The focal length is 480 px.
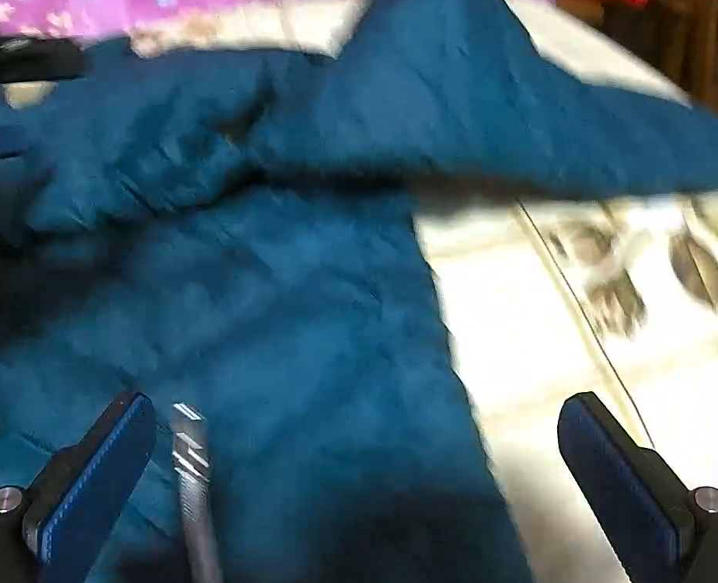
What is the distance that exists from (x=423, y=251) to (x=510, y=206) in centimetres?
8.2

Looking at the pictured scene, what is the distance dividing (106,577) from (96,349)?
9.6cm

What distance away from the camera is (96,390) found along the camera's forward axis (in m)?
0.168

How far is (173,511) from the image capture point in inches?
5.57

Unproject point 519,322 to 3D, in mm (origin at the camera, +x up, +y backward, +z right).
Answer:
(-15, -214, 74)

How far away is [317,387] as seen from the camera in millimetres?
174

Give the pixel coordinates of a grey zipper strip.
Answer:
(206, 548)

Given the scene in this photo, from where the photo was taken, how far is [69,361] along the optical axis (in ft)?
0.578

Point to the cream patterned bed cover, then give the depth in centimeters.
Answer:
(695, 331), 21.0 centimeters

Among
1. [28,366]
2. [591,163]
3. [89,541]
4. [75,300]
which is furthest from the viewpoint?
[591,163]

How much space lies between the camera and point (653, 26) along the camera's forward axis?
81.5cm

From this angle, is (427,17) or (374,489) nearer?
(374,489)

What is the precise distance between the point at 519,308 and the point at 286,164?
0.138 meters

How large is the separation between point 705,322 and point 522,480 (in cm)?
14.7

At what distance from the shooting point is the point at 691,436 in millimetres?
171

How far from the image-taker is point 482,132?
231mm

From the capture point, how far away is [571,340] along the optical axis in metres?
0.208

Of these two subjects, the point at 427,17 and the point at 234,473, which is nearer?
the point at 234,473

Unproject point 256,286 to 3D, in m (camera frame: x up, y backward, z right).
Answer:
(0.002, -0.205, -0.044)
